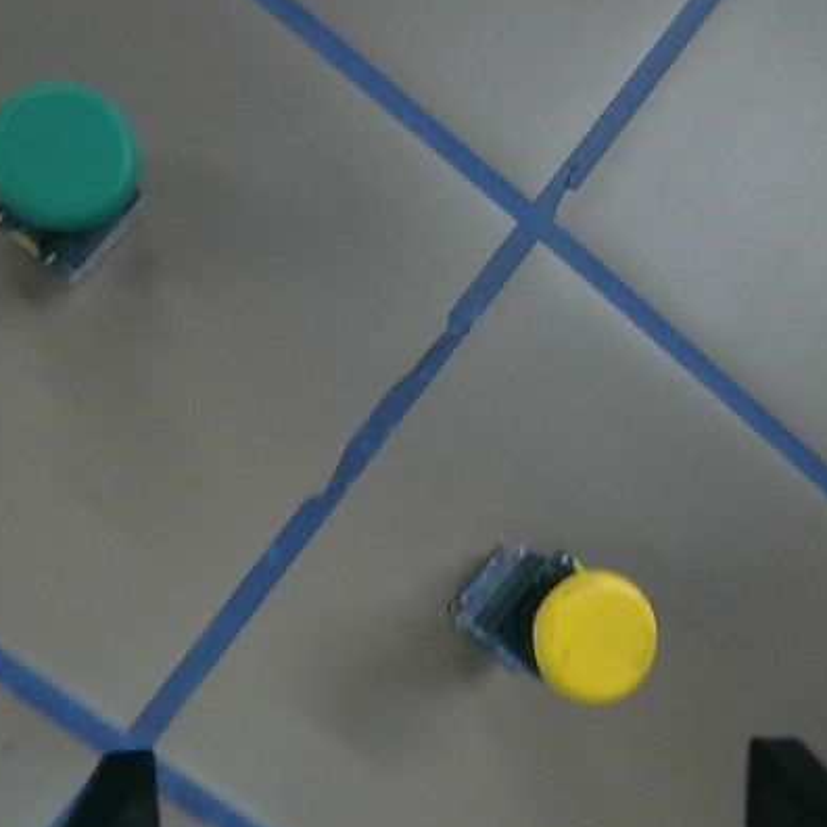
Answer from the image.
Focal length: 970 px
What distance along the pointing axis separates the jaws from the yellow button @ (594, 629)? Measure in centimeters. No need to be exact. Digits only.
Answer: 12
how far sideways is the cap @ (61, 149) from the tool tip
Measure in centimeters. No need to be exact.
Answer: 9 to the left
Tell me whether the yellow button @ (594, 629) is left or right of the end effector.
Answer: right
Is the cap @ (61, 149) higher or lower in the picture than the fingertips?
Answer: higher
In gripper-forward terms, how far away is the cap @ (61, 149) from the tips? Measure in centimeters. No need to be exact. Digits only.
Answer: 10
